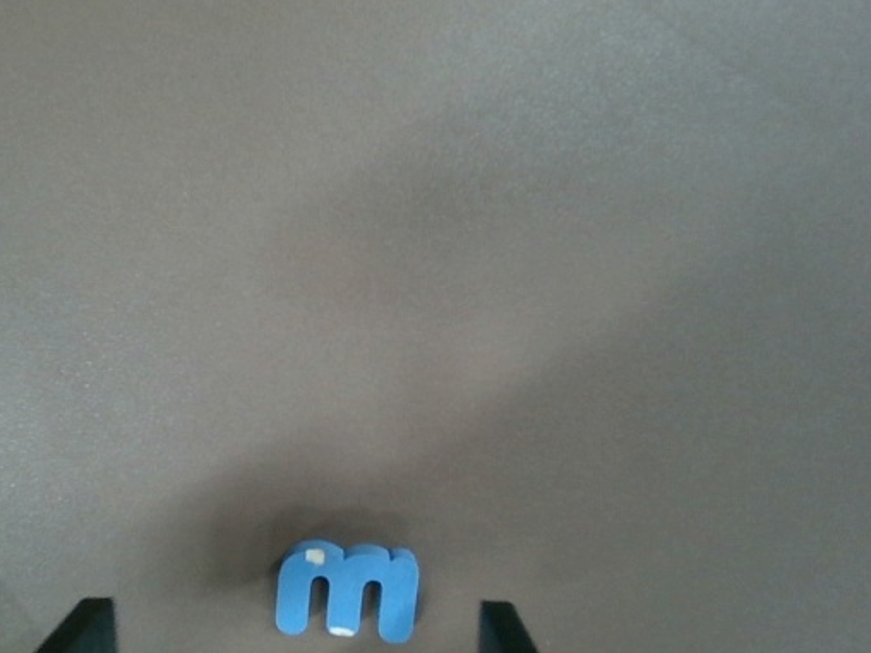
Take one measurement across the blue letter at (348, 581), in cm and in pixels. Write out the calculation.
Actual span ~ 2.3 cm
Edge pixels: (344, 634), (351, 547)
Apparent span = sqrt((351 - 344)**2 + (634 - 547)**2) = 87 px
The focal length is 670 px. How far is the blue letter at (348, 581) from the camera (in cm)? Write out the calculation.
Distance from the camera = focal length * actual span / apparent span = 670 * 2.3 / 87 = 17.7 cm
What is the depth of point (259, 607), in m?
0.182
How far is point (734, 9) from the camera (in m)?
0.161
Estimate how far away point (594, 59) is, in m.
0.162
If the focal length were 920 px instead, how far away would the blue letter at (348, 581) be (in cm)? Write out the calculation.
Distance from the camera = focal length * actual span / apparent span = 920 * 2.3 / 87 = 24.3 cm
